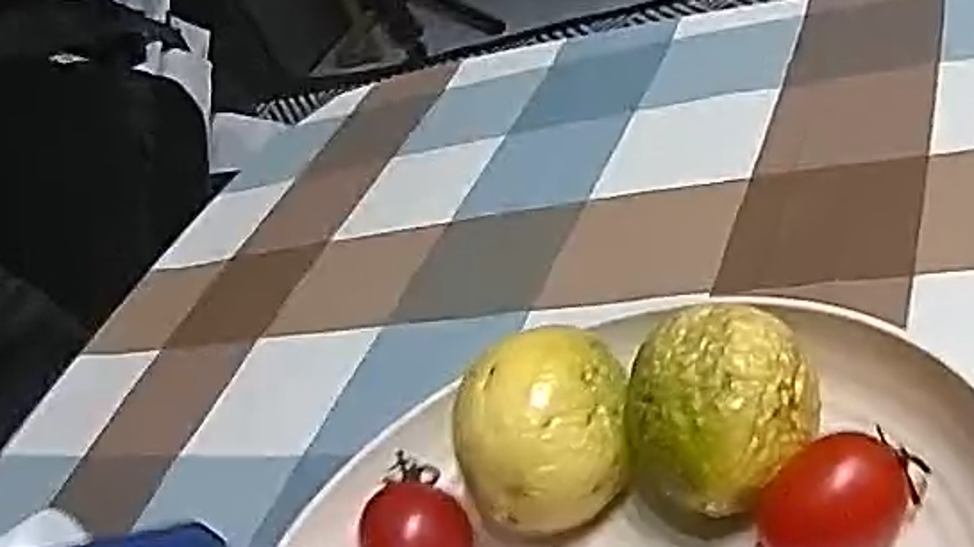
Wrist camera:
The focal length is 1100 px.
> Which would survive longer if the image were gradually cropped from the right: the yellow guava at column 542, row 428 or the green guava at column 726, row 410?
The yellow guava.
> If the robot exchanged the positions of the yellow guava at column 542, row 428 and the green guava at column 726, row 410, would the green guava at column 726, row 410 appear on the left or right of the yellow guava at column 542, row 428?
Left.
